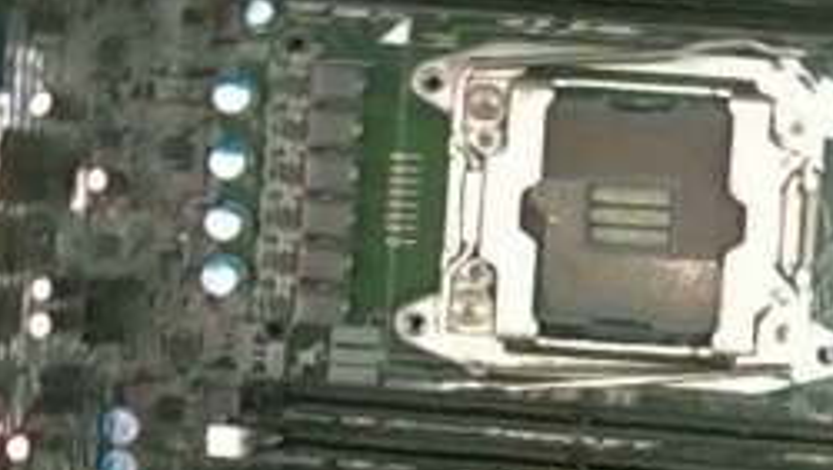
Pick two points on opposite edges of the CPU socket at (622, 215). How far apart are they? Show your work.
Physical size ≈ 8.3 cm
Edges: (446, 213), (816, 219)
Size in pixels = √((816 - 446)² + (219 - 213)²) = 370 px
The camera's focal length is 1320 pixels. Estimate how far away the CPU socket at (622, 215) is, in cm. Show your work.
Distance from the camera = focal length · physical size / size in pixels = 1320 · 8.3 / 370 = 29.6 cm
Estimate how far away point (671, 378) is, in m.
0.300
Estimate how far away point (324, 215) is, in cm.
30.0
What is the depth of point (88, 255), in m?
0.309
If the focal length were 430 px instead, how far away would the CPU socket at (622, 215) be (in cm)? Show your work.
Distance from the camera = focal length · physical size / size in pixels = 430 · 8.3 / 370 = 9.6 cm
